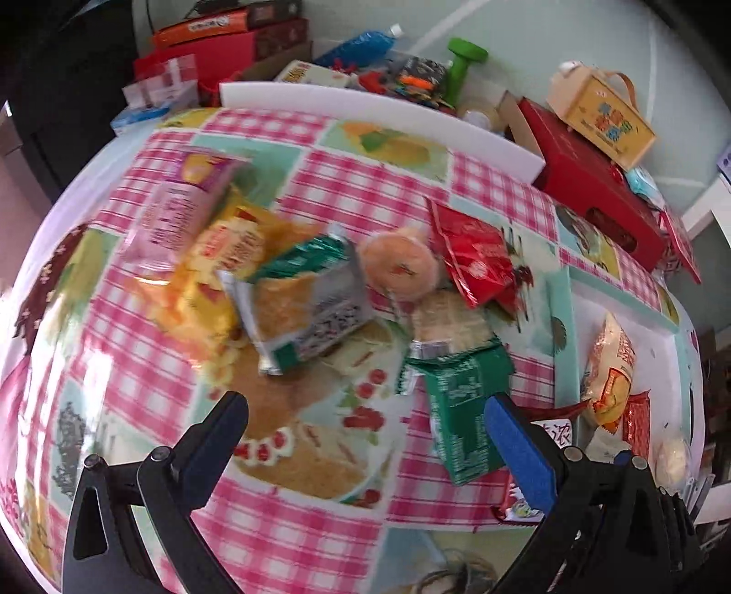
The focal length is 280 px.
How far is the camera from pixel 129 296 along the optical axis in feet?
0.490

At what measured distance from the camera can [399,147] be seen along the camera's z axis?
0.738 ft

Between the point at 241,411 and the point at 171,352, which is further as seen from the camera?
the point at 171,352

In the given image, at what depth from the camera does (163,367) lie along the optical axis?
0.452 ft

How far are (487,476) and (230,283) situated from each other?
178mm

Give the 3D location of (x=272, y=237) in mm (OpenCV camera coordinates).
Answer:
(-48, -40, 139)

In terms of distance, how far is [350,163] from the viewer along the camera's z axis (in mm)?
210

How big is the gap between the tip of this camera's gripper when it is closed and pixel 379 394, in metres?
0.028

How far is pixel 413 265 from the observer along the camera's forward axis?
0.513ft

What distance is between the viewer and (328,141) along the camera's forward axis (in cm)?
21.3

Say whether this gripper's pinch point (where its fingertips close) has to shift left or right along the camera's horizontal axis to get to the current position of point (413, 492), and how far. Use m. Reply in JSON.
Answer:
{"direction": "right", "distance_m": 0.028}

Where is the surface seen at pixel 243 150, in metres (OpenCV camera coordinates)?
(-0.106, -0.143, 0.198)

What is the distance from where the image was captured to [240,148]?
19.9 cm

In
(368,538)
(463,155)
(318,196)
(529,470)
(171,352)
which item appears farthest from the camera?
(463,155)

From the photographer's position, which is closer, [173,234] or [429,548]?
[429,548]

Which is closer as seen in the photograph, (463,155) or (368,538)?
(368,538)

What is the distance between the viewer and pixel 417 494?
5.31 inches

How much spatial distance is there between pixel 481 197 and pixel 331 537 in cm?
28.1

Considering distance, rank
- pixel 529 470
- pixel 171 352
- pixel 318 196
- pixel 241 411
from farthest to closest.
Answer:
pixel 318 196 > pixel 171 352 > pixel 241 411 > pixel 529 470

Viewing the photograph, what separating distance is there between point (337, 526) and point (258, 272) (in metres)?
0.138

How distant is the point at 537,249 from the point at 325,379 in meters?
0.214

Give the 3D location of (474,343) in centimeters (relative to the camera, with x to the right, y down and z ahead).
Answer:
(6.5, 1.7, 15.7)

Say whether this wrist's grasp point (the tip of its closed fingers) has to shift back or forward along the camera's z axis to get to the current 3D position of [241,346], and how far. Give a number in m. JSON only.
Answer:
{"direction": "forward", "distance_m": 0.021}

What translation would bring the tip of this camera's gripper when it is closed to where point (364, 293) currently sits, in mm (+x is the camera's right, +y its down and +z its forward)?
(0, -46, 19)

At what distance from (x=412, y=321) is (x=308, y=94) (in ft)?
0.905

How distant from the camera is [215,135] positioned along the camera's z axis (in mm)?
199

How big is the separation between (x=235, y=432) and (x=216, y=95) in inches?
15.68
